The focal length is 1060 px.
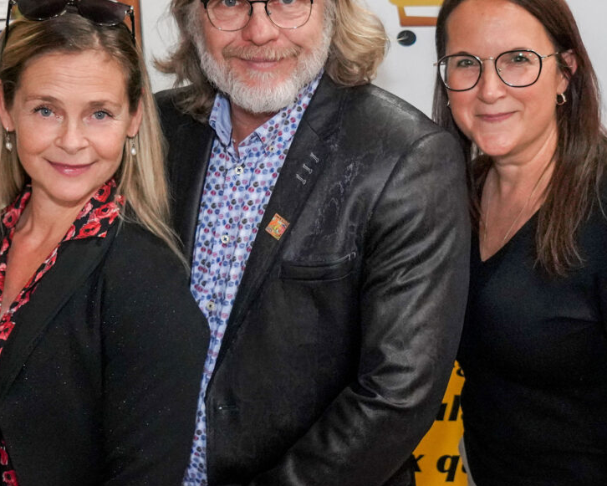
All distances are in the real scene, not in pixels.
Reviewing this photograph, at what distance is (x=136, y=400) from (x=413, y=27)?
1.24 m

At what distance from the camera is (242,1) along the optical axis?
161 centimetres

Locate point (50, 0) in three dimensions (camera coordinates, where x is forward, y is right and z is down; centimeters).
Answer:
(149, -35, -34)

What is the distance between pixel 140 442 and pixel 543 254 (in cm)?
61

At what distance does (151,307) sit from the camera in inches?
55.9

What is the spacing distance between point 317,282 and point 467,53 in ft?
1.34

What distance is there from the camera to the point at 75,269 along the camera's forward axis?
143 centimetres

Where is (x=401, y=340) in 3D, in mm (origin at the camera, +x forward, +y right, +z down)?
(1483, 137, 135)

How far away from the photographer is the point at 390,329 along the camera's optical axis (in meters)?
1.49

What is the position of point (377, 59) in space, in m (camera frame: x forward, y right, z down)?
(1.70, 0.12, -0.29)

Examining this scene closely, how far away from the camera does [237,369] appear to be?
5.08 ft

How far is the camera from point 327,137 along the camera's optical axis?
1.60 metres

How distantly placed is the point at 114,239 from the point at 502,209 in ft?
1.97

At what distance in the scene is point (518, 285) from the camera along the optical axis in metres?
1.54

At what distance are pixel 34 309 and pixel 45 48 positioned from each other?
360 mm

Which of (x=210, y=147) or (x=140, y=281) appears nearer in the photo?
(x=140, y=281)

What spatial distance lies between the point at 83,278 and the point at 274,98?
1.32 ft

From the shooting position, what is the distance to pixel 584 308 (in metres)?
1.49

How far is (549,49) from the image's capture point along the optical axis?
156 centimetres
